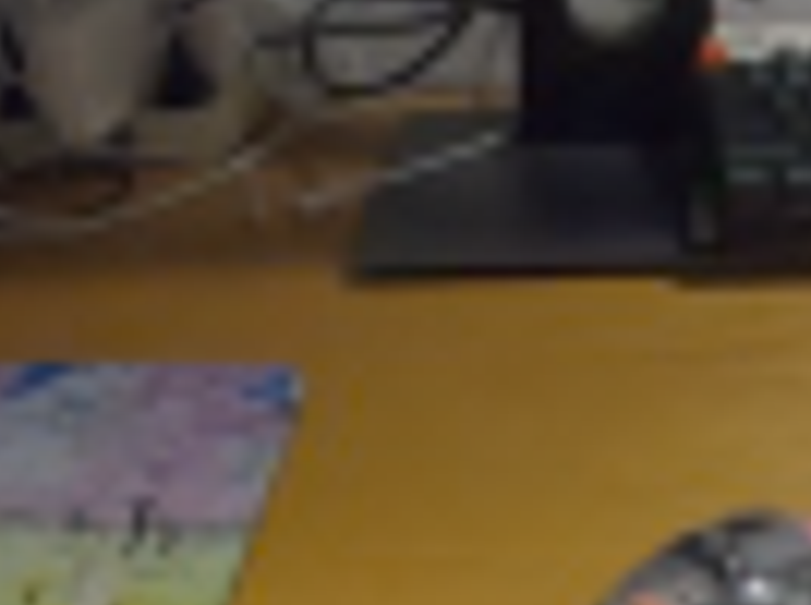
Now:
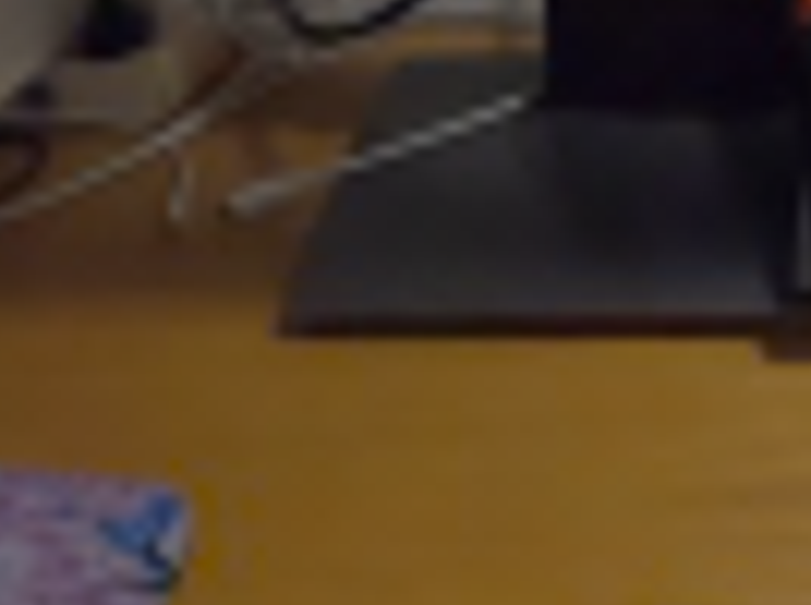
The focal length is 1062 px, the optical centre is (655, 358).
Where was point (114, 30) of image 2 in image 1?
[186, 87]
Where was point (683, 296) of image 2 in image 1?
[621, 250]
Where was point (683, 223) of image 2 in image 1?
[619, 210]
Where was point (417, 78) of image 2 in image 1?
[421, 125]
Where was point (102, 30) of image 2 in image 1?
[176, 88]
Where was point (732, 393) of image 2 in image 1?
[655, 305]
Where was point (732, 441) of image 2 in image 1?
[655, 330]
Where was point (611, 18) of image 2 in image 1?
[566, 78]
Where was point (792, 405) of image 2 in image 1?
[694, 311]
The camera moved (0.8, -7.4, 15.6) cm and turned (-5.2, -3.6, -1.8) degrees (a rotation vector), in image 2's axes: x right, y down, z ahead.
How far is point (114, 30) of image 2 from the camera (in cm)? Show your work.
Match in image 1: (186, 87)
Lens distortion: too large to triangulate
Estimated depth ~ 43.3 cm
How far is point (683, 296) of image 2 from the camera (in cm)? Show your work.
Match in image 1: (621, 250)
Lens distortion: small
With the camera's turn undone = (621, 250) rotated by (5.2, 3.6, 1.8) degrees = (693, 151)
Parallax in y = 151 - 296 = -145 px
Pixels from centre = 151 - 358 = -207 px
Depth = (focal length * move down - pixels from centre * move ahead) / parallax = (1062 * (-7.4) - (-207) * 15.6) / (-145) = (-7858.8 - (-3229.2)) / (-145) = -4629.6 / (-145) = 31.9 cm
